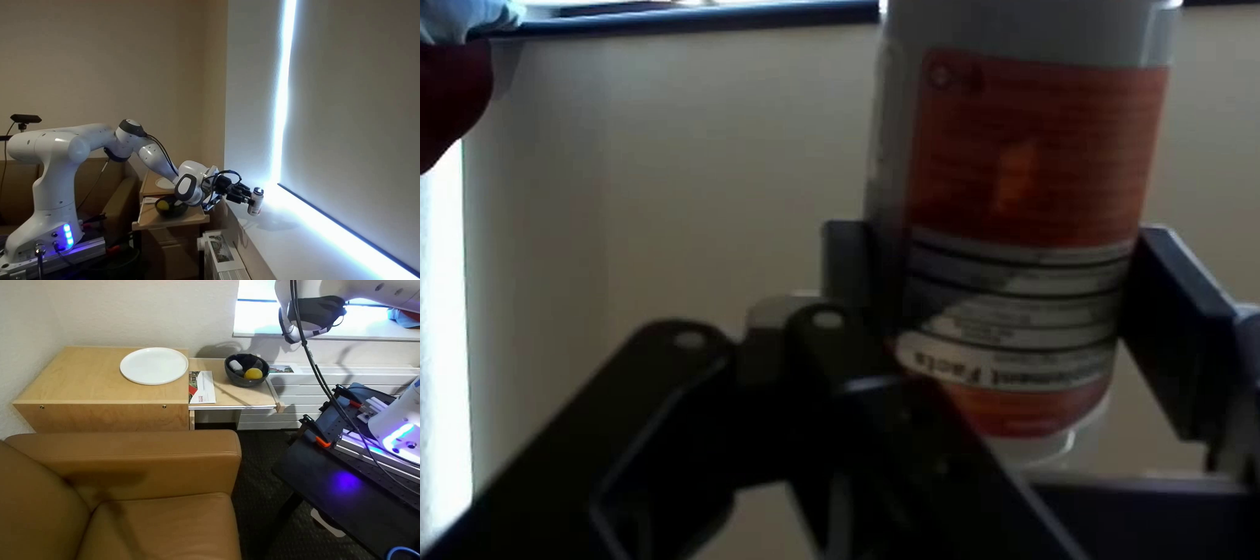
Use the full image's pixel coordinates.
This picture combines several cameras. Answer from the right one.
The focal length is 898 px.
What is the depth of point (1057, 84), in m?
0.136
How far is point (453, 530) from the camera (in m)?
0.084
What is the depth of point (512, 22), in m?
0.793
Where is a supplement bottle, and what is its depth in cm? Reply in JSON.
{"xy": [1028, 194], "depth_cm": 13.9}
